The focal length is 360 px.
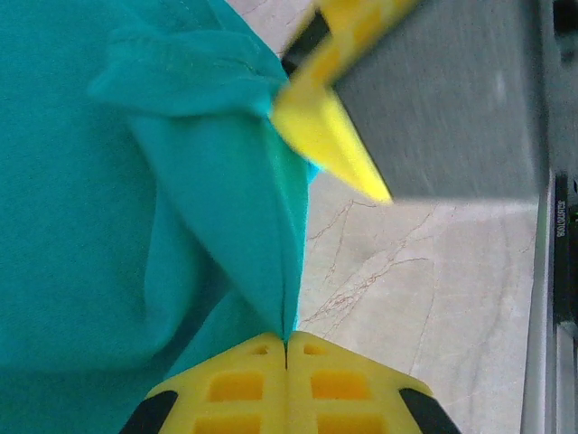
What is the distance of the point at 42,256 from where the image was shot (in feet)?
0.31

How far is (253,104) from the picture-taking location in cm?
10.1

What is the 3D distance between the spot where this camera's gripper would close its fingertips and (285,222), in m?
0.03

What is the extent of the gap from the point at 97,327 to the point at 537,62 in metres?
0.12

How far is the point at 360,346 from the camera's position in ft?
0.49

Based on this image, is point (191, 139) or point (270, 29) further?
point (270, 29)

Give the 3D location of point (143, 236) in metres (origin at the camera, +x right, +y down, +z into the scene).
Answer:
(-0.043, 0.006, 0.109)

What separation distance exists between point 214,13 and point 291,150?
0.08 m

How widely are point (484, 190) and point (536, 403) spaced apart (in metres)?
0.21

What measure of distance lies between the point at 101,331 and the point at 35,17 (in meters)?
0.10

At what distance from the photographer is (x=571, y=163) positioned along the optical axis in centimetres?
7.9

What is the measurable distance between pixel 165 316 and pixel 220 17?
4.88 inches

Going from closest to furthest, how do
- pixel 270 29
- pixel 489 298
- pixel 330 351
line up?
pixel 330 351, pixel 270 29, pixel 489 298

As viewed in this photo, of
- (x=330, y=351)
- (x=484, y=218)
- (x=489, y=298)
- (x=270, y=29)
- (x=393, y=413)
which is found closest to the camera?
(x=393, y=413)

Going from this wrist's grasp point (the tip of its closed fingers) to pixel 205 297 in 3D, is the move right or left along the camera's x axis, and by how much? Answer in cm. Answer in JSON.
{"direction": "left", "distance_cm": 2.5}

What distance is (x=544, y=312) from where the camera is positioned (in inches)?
10.03

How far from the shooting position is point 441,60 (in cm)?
6.1

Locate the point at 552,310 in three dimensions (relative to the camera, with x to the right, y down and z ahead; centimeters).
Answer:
(20.1, 6.9, 26.2)

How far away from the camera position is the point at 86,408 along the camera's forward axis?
0.304 feet

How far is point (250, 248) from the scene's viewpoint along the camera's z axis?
95 millimetres

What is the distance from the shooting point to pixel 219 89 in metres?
0.10

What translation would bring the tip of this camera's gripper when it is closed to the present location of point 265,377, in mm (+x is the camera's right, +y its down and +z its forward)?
(-4, -5, -25)

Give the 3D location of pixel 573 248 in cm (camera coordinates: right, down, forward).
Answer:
(24.3, 2.5, 29.4)

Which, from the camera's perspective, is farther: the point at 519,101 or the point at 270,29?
the point at 270,29

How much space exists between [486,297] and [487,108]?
0.19 metres

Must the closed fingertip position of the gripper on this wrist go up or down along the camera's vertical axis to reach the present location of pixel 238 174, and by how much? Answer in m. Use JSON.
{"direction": "up", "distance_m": 0.047}

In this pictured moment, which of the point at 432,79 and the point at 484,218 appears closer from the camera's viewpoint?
the point at 432,79
